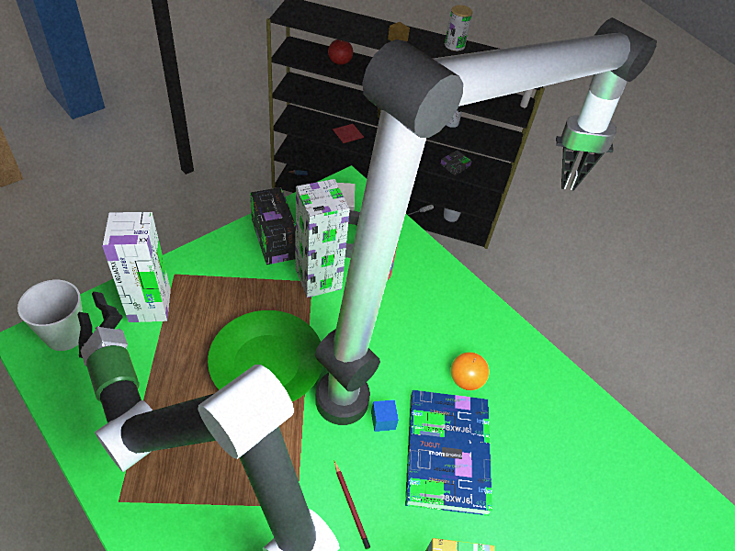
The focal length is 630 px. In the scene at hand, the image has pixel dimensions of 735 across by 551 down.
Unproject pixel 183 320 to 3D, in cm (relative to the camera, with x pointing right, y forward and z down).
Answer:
(-31.9, 109.6, 7.9)

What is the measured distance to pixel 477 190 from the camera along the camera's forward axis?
243.8 centimetres

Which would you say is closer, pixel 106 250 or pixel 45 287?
pixel 106 250

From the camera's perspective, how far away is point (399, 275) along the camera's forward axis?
1.207m

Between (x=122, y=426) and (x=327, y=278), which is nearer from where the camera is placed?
(x=122, y=426)

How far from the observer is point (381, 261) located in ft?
2.435

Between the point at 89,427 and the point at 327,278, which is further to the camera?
the point at 327,278

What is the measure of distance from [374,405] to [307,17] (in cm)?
148.5

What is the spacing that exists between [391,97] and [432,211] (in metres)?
1.979

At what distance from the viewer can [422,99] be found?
563mm

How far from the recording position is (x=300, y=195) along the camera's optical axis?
1018 millimetres

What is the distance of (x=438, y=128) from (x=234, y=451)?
0.358m

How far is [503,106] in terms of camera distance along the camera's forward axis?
2.069 metres

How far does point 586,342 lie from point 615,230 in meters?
0.612

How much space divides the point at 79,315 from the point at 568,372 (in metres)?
0.799

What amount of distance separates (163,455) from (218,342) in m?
0.200

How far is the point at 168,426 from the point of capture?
0.666 meters

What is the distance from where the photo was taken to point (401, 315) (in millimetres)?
1147

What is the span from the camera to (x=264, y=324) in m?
1.093

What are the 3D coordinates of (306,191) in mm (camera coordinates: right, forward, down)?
(-99, 1024, -136)

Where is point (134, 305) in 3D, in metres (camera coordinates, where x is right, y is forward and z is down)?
(-0.386, 1.048, 0.050)

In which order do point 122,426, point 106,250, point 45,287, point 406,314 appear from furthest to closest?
1. point 406,314
2. point 45,287
3. point 106,250
4. point 122,426

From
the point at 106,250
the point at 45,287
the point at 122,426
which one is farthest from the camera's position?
the point at 45,287
